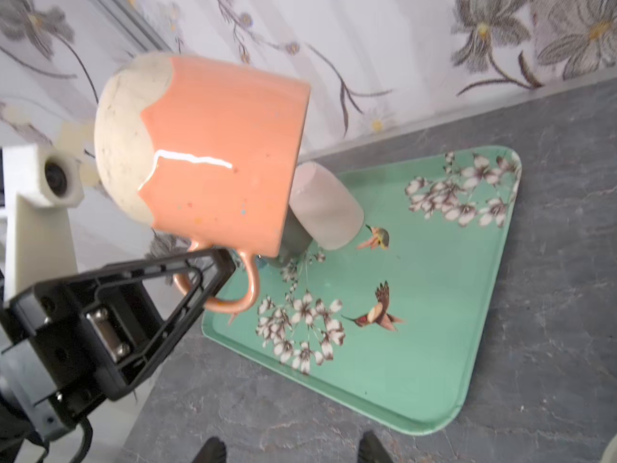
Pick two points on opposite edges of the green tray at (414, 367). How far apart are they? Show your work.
Actual size ≈ 31.1 cm
Edges: (318, 392), (434, 155)
Apparent size = sqrt((434 - 318)^2 + (392 - 155)^2) = 264 px
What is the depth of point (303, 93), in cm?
14.9
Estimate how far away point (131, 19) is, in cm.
57.7
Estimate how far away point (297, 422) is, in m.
0.376
